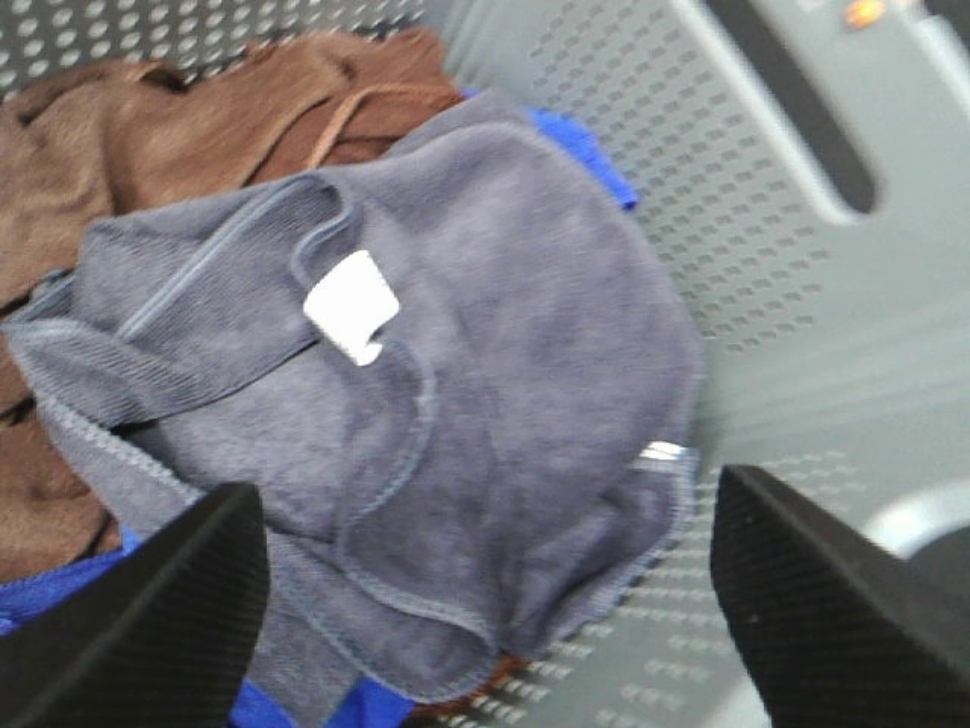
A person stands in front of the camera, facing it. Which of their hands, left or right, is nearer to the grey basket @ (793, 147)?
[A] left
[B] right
A
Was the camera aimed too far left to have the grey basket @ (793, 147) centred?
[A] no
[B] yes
B
